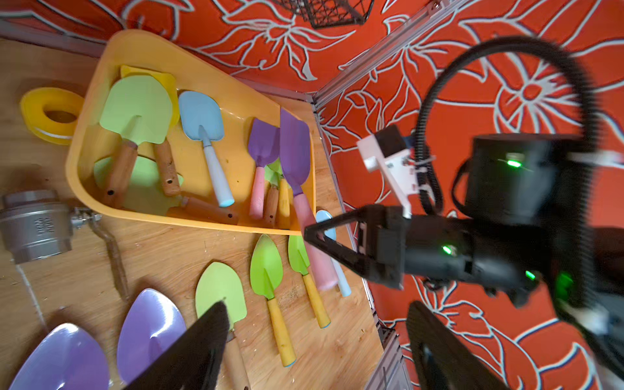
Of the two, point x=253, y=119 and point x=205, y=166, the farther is point x=253, y=119.
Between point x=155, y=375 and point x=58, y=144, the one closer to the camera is point x=155, y=375.
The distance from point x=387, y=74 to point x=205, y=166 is five hundred six millimetres.
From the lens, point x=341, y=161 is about seven hundred twenty-one millimetres away.
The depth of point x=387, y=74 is five hundred ninety-one millimetres.
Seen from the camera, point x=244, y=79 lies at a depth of five hundred twenty-one millimetres.
